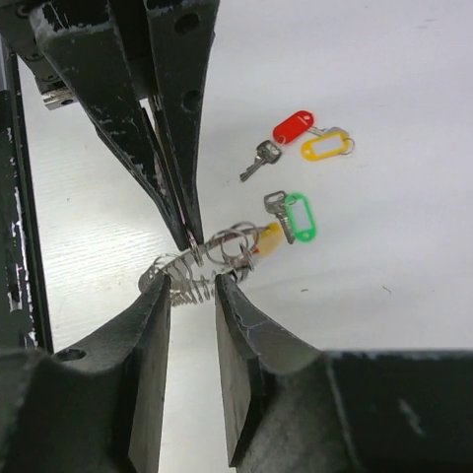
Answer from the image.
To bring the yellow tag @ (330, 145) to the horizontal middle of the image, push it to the left.
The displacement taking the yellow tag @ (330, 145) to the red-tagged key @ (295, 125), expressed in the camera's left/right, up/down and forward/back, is 3 cm left, 2 cm up and 1 cm forward.
